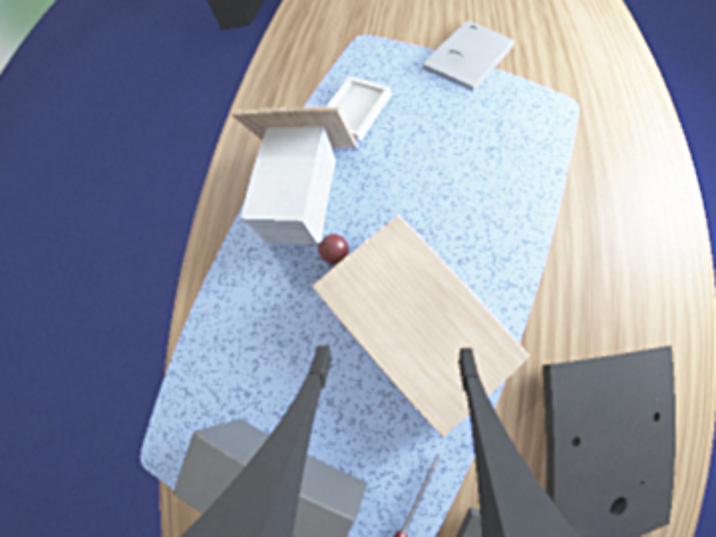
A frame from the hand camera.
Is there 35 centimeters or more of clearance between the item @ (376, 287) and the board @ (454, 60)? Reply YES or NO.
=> NO.
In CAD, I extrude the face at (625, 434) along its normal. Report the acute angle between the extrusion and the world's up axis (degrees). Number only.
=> 0
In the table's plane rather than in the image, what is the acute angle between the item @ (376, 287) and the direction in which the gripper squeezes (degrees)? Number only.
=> 48
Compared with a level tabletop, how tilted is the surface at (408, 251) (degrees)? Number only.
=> 0
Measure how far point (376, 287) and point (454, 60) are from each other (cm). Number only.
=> 30
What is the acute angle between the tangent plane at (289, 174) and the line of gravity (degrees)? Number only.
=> 90
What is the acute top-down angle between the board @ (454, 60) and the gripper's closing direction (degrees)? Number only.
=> 57
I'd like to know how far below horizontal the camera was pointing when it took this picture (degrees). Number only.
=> 72
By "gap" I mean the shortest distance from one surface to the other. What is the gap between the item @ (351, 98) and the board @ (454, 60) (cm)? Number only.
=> 6
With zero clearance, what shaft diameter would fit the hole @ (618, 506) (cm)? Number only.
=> 2
